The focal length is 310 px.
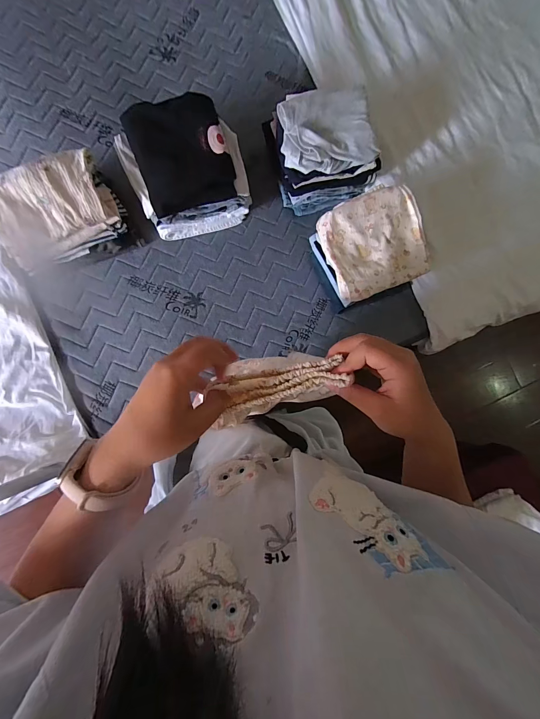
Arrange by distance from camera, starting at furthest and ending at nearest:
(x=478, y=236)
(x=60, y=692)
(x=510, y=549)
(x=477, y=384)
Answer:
(x=477, y=384), (x=478, y=236), (x=510, y=549), (x=60, y=692)

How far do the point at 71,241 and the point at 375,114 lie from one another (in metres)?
0.97

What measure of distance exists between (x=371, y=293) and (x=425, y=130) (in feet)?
2.20

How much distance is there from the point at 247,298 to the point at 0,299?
2.069ft

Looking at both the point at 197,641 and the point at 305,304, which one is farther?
the point at 305,304

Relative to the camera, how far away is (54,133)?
84.3cm

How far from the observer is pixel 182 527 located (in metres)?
0.25

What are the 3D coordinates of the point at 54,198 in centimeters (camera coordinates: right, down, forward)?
(-45.5, -34.0, 65.3)

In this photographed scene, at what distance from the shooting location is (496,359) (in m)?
1.61

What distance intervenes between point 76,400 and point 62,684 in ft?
2.38

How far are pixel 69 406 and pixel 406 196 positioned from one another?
971mm

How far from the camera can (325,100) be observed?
2.412ft

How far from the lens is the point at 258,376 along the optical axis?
0.953ft

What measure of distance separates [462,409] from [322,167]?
1.59m

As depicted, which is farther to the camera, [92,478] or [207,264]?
[207,264]

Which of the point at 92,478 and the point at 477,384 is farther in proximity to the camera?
the point at 477,384

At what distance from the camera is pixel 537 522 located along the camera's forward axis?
86.4 cm

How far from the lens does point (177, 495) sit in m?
0.30

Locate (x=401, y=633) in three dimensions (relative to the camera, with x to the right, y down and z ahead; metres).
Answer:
(0.069, 0.144, 0.163)

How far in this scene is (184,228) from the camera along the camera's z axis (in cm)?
83.2

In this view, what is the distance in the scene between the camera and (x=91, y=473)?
234mm

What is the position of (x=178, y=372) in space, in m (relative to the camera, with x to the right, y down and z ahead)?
(-0.070, 0.010, 0.238)

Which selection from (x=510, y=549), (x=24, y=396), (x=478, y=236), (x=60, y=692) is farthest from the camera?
(x=478, y=236)
